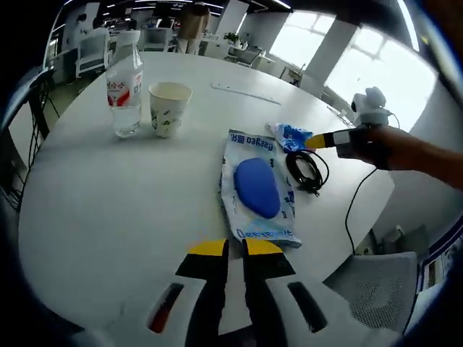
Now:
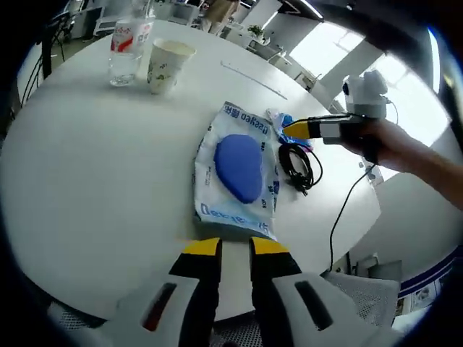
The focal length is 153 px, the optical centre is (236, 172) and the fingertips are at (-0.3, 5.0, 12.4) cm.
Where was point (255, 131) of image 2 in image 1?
[261, 150]
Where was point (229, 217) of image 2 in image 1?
[260, 234]
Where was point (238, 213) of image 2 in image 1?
[266, 229]
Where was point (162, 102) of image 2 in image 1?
[173, 144]
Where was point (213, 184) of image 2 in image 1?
[240, 210]
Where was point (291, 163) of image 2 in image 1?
[299, 170]
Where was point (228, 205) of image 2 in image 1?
[257, 224]
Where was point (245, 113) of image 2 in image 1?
[249, 136]
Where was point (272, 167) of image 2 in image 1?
[284, 179]
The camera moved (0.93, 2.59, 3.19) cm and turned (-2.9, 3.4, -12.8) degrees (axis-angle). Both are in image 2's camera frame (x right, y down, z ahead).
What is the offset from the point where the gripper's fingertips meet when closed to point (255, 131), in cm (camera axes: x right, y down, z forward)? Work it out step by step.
Same point in image 1: (261, 150)
Lens distortion: too large to triangulate
Depth ≈ 26.0 cm
Right of the camera ≈ 3.3 cm
Down from the camera ≈ -7.2 cm
From the fingertips = (right, down, depth) − fingertips = (3.3, -7.2, 26.0) − (-0.3, 5.0, 12.4) = (3.6, -12.2, 13.6) cm
Between the fingers? no
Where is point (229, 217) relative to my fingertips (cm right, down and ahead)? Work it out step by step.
Same point in image 1: (260, 234)
Lens distortion: too large to triangulate
Depth ≈ 14.4 cm
Right of the camera ≈ -0.6 cm
Down from the camera ≈ 4.4 cm
From the fingertips = (right, down, depth) − fingertips = (-0.6, 4.4, 14.4) − (-0.3, 5.0, 12.4) = (-0.3, -0.6, 2.0) cm
Between the fingers? no
